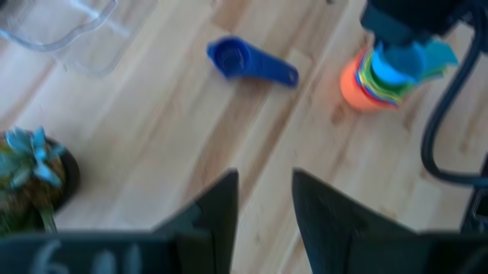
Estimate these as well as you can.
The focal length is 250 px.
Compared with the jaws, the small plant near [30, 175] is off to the left.
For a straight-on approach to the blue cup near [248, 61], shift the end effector 0.3 in left and 1.6 in up.
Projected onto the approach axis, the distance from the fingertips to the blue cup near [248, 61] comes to 10.3 in.
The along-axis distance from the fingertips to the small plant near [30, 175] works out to 4.1 in.
